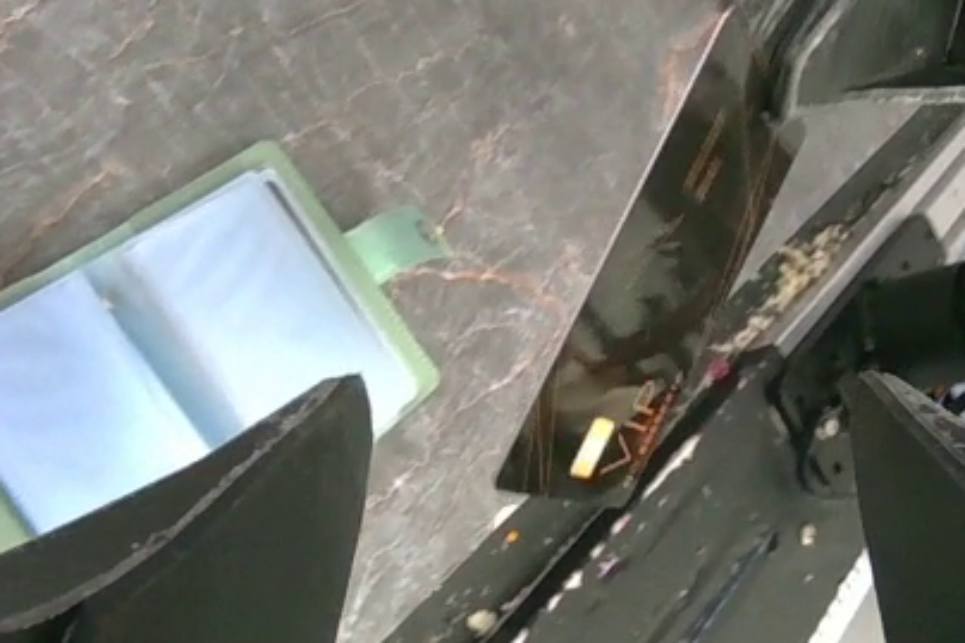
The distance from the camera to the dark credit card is 0.181 m.
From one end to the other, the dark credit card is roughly 0.082 m.
